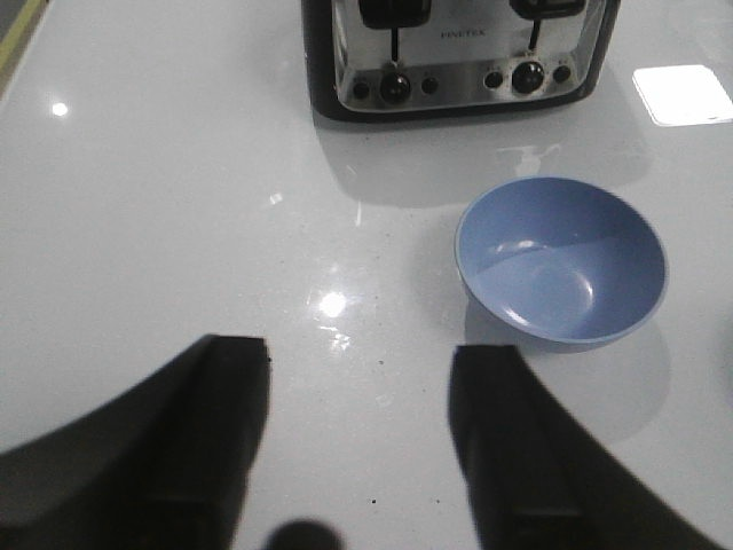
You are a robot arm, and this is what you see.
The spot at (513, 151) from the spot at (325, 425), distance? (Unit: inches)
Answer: Looks like 11.4in.
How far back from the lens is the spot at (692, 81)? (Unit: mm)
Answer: 544mm or so.
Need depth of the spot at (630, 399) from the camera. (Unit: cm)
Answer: The depth is 36.7cm.
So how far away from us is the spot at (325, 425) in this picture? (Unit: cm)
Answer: Approximately 36.5cm.
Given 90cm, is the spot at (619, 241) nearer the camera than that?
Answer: yep
